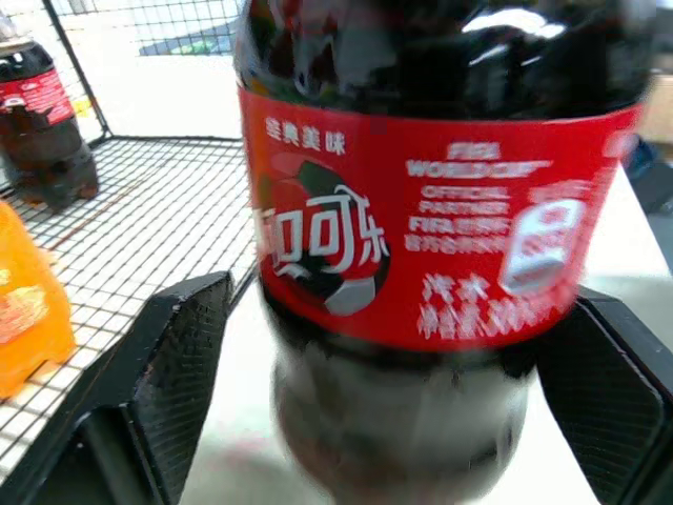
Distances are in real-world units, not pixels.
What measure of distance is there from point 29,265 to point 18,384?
0.06 metres

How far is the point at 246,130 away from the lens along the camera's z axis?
66 mm

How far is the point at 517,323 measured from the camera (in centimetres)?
6.5

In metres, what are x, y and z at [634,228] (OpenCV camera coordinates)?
(0.187, -0.017, 0.257)

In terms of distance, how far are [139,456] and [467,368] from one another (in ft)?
0.17

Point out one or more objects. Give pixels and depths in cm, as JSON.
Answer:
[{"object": "red label", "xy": [443, 243], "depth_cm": 5.4}]

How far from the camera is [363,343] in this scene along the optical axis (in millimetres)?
65

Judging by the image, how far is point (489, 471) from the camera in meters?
0.09

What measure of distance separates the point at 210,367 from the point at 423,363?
4.3cm

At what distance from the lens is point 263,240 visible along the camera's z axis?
0.07 meters

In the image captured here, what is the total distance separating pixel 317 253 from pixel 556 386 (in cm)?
5.6

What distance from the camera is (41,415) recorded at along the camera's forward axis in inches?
7.21

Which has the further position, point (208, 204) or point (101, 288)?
point (208, 204)

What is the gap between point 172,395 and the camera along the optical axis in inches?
2.63

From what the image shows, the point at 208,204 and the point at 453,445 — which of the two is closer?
the point at 453,445

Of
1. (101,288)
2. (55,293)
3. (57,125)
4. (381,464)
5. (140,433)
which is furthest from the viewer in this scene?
(57,125)

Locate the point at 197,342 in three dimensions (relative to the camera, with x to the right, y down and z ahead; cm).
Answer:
(-2.6, 1.6, 7.7)

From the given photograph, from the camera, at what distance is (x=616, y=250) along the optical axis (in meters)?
0.24
